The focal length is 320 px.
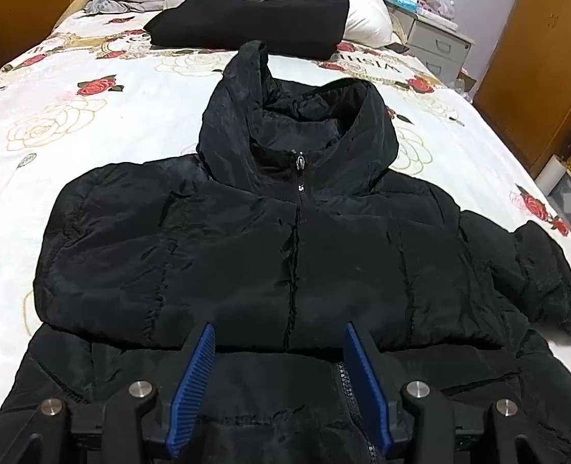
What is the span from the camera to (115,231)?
0.219 m

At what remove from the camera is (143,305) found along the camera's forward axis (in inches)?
7.50

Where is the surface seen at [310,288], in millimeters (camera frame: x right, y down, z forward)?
(18, 39, 216)

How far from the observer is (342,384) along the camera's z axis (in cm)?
18.8

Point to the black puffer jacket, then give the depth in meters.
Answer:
(282, 253), 0.236 meters

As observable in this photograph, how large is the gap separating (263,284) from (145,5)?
1362 millimetres

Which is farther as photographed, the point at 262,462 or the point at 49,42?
the point at 49,42

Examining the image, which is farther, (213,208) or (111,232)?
(213,208)

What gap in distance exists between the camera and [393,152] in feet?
1.246

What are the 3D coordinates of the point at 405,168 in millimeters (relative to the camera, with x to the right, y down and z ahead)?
(192, -102, 474)

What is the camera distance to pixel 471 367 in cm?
20.2

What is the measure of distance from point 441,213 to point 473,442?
0.330 m

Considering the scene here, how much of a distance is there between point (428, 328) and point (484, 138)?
70.1cm

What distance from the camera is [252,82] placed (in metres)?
0.390

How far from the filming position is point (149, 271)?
20.7 centimetres

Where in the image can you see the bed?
[0,160]

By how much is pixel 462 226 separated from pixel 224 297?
11.78 inches

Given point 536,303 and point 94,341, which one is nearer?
point 94,341

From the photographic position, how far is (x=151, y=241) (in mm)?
225
